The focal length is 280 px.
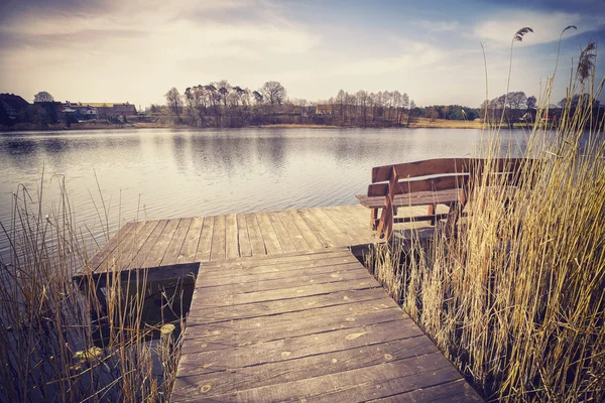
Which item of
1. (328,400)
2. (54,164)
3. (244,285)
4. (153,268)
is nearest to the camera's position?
(328,400)

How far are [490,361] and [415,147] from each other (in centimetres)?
2063

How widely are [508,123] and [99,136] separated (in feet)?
125

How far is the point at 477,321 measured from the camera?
2.20 m

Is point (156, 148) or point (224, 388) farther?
point (156, 148)

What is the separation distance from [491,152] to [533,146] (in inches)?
11.0

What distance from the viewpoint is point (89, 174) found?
11703mm

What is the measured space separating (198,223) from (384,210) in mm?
2937

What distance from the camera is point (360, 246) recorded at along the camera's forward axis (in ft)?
11.9

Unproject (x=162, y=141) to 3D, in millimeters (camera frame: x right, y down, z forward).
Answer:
(-12891, -5538, 25844)

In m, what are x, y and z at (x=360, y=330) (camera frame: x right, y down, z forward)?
(0.41, 0.91, 1.98)

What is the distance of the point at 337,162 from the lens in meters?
14.4

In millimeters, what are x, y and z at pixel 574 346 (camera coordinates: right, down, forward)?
(1923, 1024, 1981)

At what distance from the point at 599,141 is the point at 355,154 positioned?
15.7 metres

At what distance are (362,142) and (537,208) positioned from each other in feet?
76.3

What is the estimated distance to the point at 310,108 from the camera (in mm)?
56188

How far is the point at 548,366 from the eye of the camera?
1855 millimetres

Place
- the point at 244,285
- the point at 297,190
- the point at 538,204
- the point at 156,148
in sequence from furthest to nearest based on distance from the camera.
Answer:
the point at 156,148
the point at 297,190
the point at 244,285
the point at 538,204

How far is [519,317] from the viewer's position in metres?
1.92

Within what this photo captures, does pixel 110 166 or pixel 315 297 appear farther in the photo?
pixel 110 166

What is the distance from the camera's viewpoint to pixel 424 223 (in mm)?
4527

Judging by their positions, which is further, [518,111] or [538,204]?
[518,111]

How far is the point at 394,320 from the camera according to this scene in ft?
6.86
